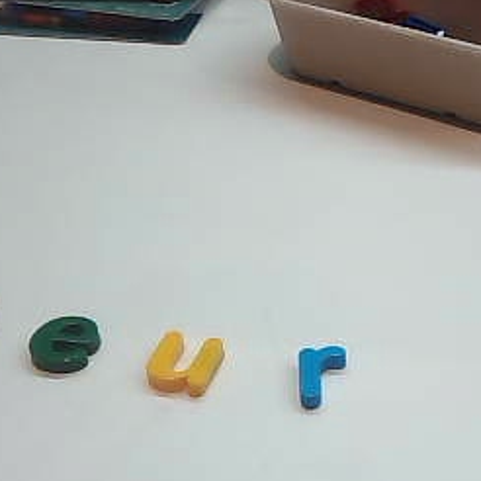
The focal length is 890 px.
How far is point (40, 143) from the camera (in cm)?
43.4
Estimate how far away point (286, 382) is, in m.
0.30
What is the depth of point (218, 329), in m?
0.32
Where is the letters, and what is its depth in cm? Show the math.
Pixel: (65, 347)
Endpoints: (30, 344), (100, 344)
Size in pixels = 100 - 30 = 70 px
Real size ~ 2.4 cm
Depth = focal length * real size / size in pixels = 890 * 2.4 / 70 = 30.5 cm
